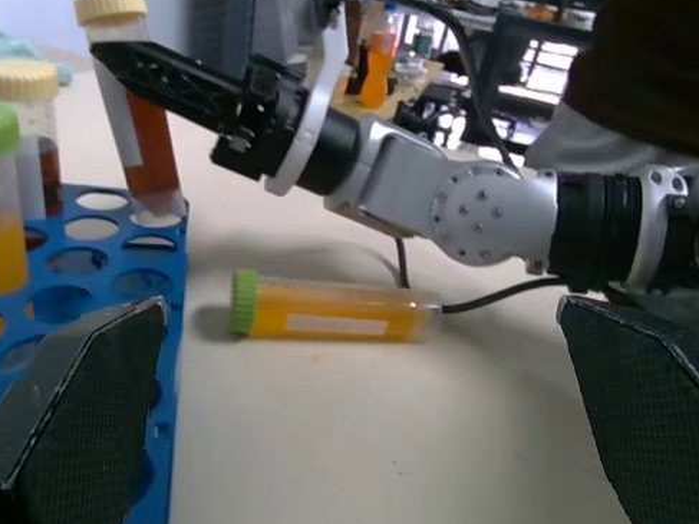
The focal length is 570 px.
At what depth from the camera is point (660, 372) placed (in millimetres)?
77

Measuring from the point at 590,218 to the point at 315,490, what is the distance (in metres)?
0.186

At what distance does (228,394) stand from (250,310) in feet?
0.154

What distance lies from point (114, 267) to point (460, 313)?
0.207m

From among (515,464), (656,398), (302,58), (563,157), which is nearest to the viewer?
(656,398)

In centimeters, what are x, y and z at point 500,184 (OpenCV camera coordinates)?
(7.7, -4.0, 29.5)

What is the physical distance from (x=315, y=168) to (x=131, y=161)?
94 millimetres

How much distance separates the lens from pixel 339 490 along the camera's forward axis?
0.228 metres

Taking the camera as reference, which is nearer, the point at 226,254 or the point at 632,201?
the point at 632,201

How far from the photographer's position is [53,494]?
2.34 inches

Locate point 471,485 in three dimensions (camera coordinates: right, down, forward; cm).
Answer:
(5.2, 9.6, 24.3)

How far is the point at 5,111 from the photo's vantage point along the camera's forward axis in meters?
0.204

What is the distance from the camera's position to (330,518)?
0.215 metres

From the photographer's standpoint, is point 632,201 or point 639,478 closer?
point 639,478

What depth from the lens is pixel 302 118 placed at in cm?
28.0

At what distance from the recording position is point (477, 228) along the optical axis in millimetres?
300

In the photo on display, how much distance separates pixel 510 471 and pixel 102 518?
220mm

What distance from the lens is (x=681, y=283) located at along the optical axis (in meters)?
0.290

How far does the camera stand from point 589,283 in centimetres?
30.2

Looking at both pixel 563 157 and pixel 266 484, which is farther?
pixel 563 157

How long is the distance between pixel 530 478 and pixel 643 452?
7.56 inches

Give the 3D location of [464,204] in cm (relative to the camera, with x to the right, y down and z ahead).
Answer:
(5.9, -3.0, 29.9)

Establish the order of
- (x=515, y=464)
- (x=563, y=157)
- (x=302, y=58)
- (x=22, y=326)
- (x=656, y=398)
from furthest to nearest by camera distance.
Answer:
(x=563, y=157) → (x=302, y=58) → (x=515, y=464) → (x=22, y=326) → (x=656, y=398)
